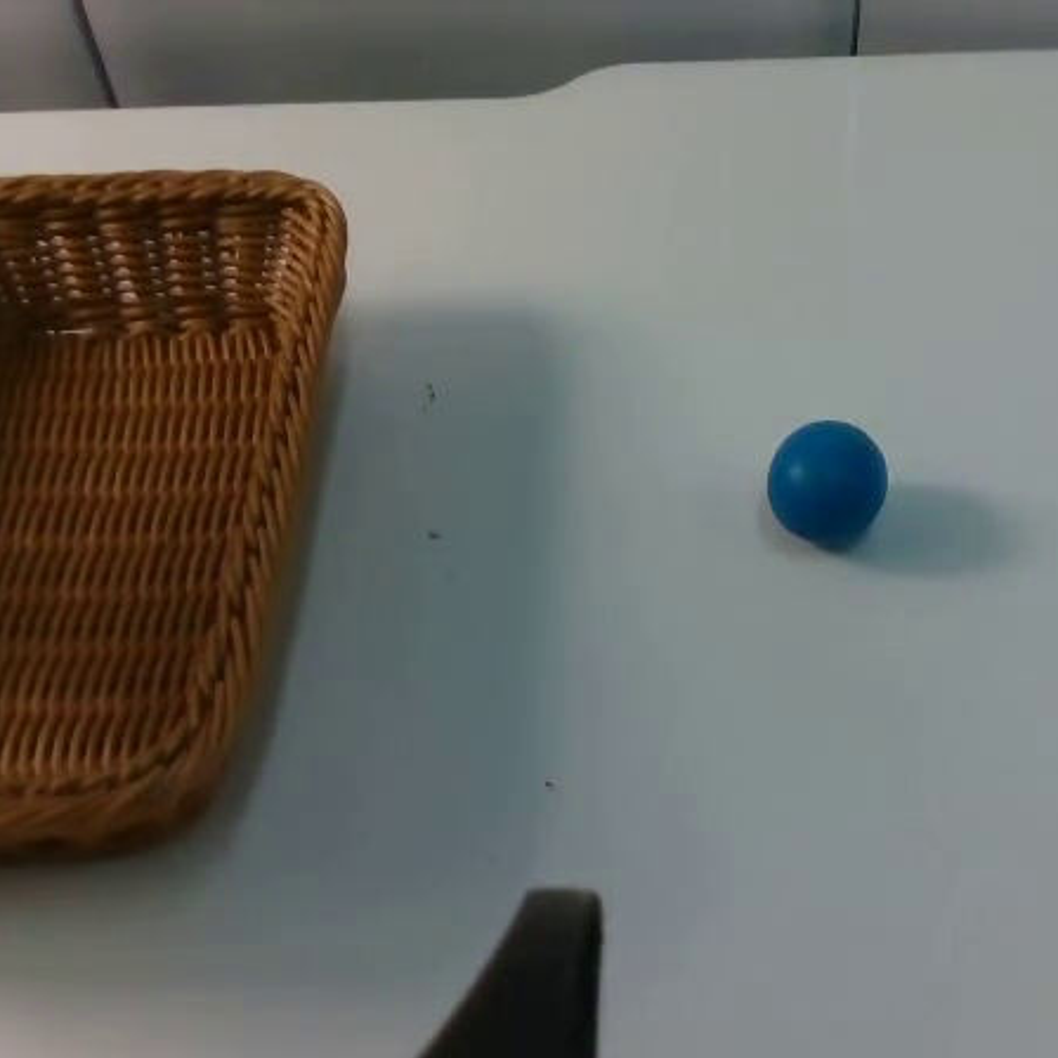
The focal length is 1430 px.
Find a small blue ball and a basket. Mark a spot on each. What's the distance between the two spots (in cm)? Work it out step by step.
Small blue ball: at (825, 485), depth ≈ 48.5 cm
Basket: at (260, 544), depth ≈ 44.3 cm
Offset across the image ≈ 18.0 cm
Depth offset = 48.5 - 44.3 = 4.2 cm
Total distance = √(offset across the image² + depth offset²) = √(18.0² + 4.2²) = 18.5 cm
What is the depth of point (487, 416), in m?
0.55
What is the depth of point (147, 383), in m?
0.56
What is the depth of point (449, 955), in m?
0.41
